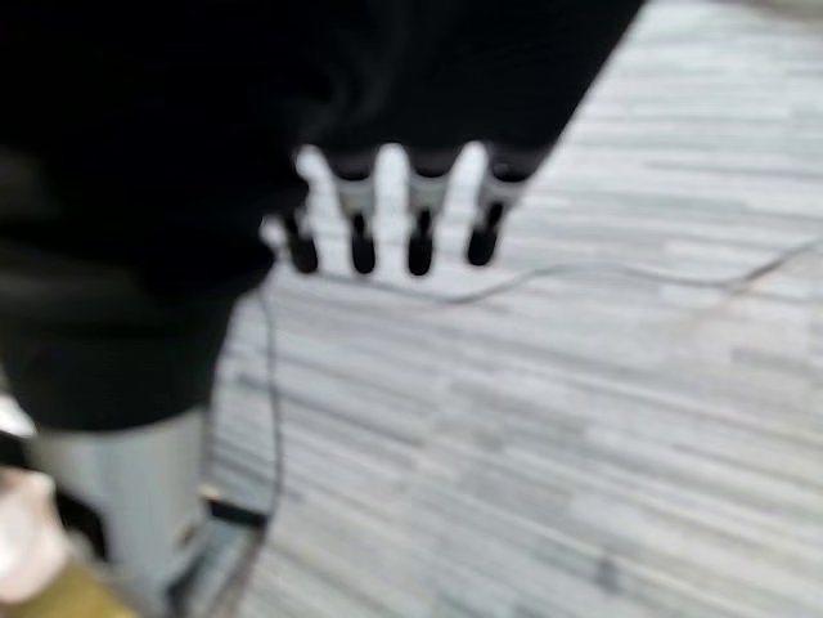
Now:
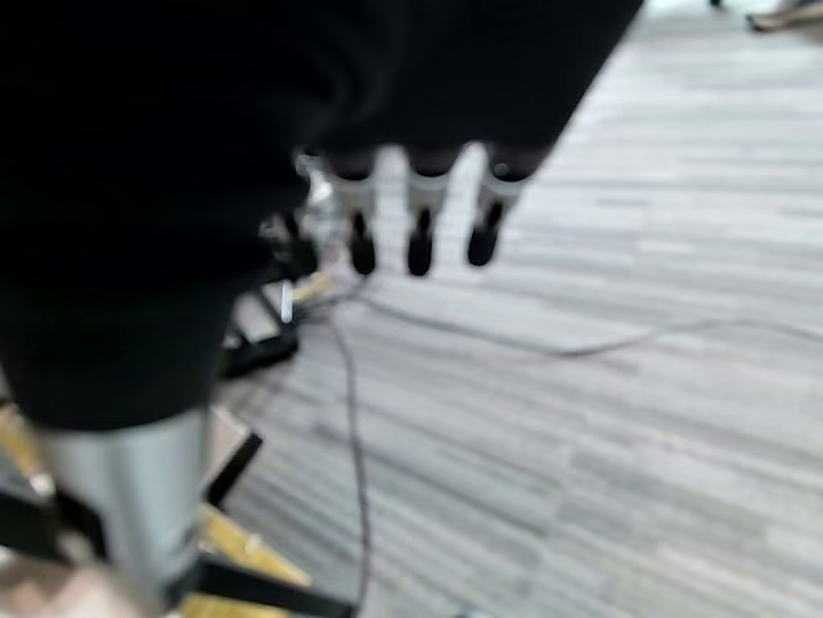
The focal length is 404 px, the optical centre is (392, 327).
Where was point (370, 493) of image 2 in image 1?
[285, 428]
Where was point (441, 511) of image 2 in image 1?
[342, 436]
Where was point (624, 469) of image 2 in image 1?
[487, 390]
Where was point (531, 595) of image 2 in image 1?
[406, 492]
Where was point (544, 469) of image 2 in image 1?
[426, 396]
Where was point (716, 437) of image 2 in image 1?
[560, 360]
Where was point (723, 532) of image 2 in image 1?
[554, 432]
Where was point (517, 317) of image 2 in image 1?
hidden
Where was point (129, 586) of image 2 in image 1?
on the gripper
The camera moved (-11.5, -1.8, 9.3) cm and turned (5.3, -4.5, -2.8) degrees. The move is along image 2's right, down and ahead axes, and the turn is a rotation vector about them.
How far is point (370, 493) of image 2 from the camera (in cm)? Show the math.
In image 1: (285, 428)
Lens distortion: small
With the camera's turn undone = (285, 428) rotated by (-5.3, 4.5, 2.8) degrees = (310, 462)
Parallax in x = 310 - 370 = -60 px
Pixels from centre = 310 - 392 = -82 px
Depth = (focal length * move right - pixels from centre * move ahead) / parallax = (404 * (-11.5) - (-82) * 9.3) / (-60) = (-4646 - (-762.6)) / (-60) = -3883.4 / (-60) = 64.7 cm
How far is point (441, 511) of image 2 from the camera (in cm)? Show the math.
In image 1: (342, 436)
Lens distortion: small
With the camera's turn undone = (342, 436) rotated by (-5.3, 4.5, 2.8) degrees = (367, 474)
Parallax in x = 367 - 441 = -74 px
Pixels from centre = 367 - 392 = -25 px
Depth = (focal length * move right - pixels from centre * move ahead) / parallax = (404 * (-11.5) - (-25) * 9.3) / (-74) = (-4646 - (-232.5)) / (-74) = -4413.5 / (-74) = 59.6 cm
